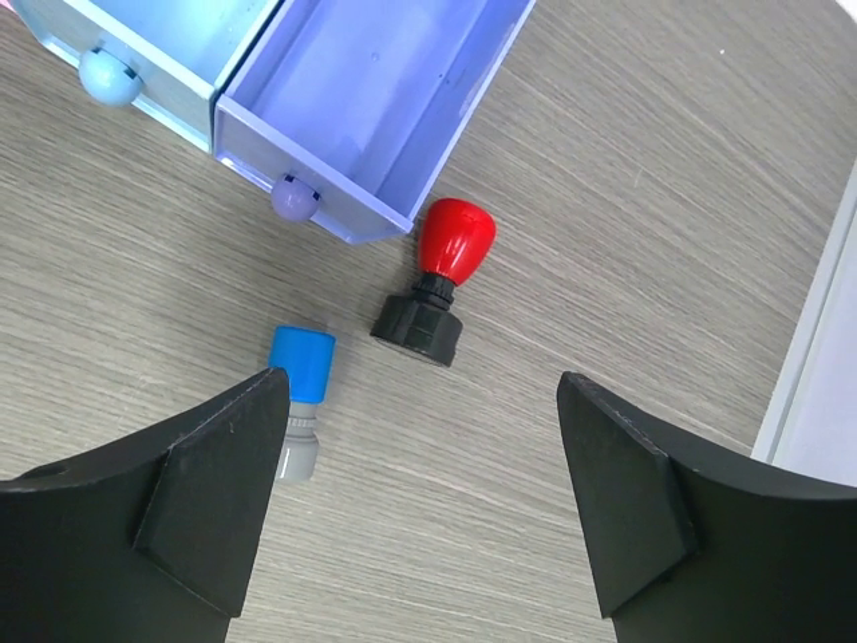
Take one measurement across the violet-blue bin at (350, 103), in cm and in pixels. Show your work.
True size ≈ 7.5 cm
Opposite edges: (265, 29), (460, 136)
Size in pixels = √((460 - 265)² + (136 - 29)²) = 222 px
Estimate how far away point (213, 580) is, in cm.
9.9
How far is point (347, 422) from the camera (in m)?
0.26
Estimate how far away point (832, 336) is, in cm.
44.2
